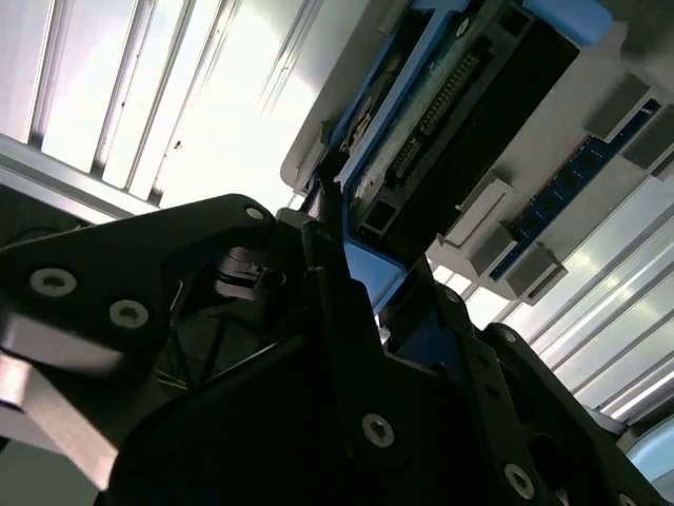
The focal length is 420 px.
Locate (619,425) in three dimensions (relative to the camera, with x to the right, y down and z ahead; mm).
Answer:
(282, 172, 409)

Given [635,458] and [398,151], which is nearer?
[398,151]

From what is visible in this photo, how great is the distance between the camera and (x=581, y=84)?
0.240m

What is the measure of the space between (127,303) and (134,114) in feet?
0.759

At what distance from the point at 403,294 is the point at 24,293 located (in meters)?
0.099

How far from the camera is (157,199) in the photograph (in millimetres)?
289

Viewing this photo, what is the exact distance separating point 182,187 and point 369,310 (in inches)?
9.05

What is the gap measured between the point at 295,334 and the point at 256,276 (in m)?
0.026

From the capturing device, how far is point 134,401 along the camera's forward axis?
0.208ft

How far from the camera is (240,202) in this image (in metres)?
0.109

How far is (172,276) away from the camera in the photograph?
0.083 m

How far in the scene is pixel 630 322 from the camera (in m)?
0.342

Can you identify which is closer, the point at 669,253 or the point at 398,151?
the point at 398,151

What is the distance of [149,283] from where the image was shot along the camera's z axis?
72 mm

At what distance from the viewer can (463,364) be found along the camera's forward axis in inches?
3.57

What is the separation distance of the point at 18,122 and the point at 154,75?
3.74 inches

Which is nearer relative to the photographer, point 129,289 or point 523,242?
point 129,289

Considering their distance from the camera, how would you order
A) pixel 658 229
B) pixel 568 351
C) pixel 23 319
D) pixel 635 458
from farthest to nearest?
pixel 635 458 → pixel 568 351 → pixel 658 229 → pixel 23 319

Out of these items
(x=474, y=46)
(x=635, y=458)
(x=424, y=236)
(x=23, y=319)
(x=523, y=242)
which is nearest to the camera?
(x=23, y=319)

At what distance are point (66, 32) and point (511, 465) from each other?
0.958 feet

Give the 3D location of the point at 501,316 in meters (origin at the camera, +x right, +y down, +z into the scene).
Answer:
(0.136, 0.054, 0.340)

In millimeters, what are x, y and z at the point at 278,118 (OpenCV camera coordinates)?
(-35, -82, 259)

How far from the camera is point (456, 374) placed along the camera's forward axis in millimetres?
91
